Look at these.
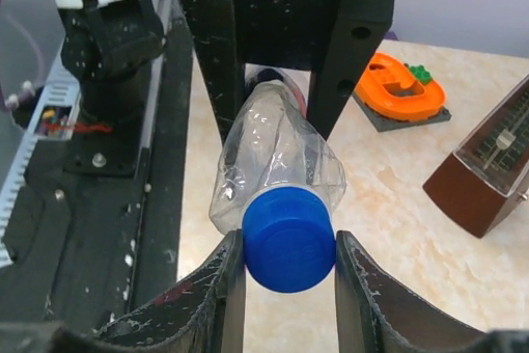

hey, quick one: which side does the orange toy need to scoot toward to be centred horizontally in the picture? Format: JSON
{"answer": "left"}
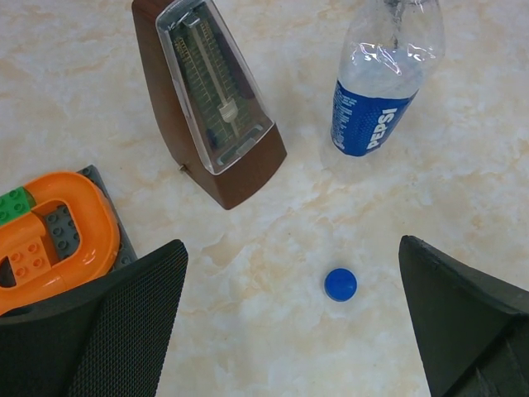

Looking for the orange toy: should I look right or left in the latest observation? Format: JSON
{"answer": "left"}
